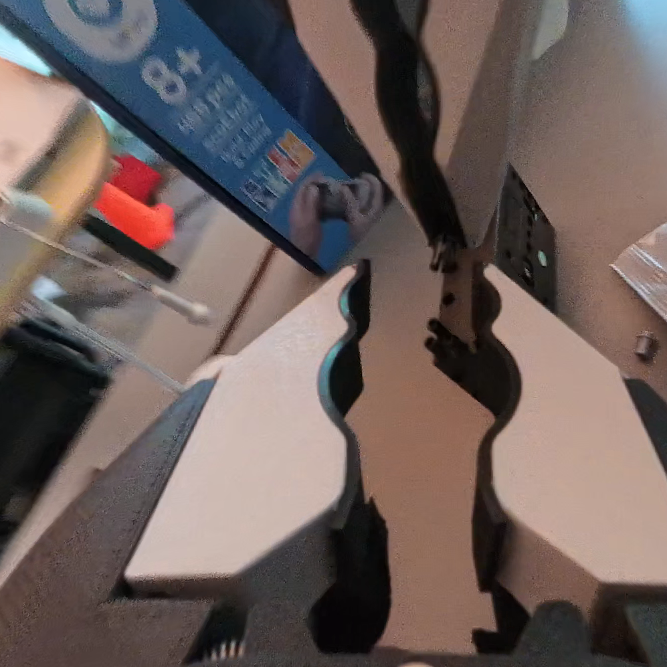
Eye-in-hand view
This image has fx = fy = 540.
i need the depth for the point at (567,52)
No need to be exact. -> 33 cm
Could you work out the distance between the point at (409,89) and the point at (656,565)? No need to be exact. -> 12 cm
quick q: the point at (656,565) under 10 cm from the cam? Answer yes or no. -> yes
